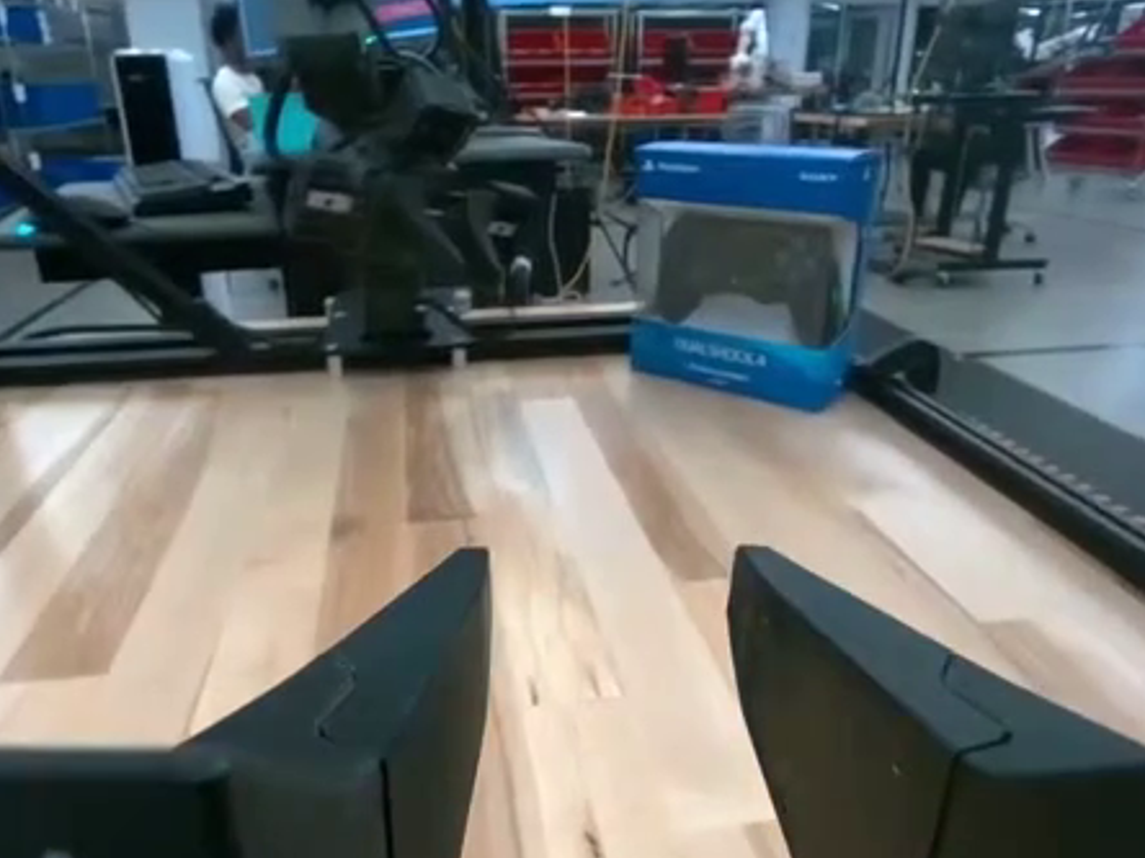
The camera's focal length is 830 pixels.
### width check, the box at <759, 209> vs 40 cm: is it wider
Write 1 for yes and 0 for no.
0

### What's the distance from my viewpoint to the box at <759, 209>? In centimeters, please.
About 62.2 cm.

